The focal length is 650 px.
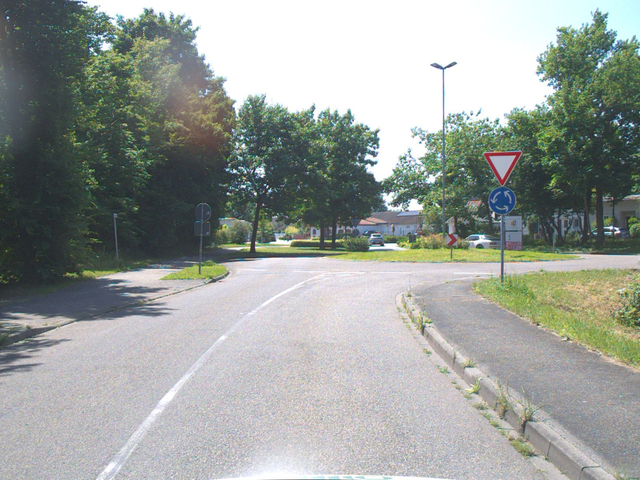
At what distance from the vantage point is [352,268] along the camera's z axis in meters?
27.4

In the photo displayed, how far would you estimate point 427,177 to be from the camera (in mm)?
63794

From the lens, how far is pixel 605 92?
44791mm

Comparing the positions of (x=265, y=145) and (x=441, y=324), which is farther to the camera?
(x=265, y=145)

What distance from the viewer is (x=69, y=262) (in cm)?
2023

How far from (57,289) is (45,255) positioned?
1229 mm

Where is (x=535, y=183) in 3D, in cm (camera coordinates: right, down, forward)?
(1663, -417, 5032)

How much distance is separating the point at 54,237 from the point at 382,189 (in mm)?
40330

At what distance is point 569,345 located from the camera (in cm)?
823

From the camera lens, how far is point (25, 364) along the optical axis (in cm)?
784

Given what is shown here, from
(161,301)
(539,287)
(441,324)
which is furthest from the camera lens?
(539,287)

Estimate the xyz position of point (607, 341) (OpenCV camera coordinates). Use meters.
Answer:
(3.34, 1.12, 7.57)

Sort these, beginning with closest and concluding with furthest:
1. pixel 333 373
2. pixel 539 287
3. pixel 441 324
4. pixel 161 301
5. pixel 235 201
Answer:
pixel 333 373, pixel 441 324, pixel 161 301, pixel 539 287, pixel 235 201

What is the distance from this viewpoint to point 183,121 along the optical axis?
3791 cm

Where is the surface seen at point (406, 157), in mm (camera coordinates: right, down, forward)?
(8152, -7374, 61001)

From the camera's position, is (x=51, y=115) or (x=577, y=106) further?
(x=577, y=106)

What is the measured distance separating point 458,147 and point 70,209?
40.4 metres

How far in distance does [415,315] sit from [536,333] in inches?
115

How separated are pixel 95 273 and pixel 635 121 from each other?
126 ft

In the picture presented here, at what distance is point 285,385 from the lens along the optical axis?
22.3 ft

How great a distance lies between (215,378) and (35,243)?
14633 millimetres

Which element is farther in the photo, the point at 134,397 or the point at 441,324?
the point at 441,324

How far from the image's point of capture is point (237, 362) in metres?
7.67
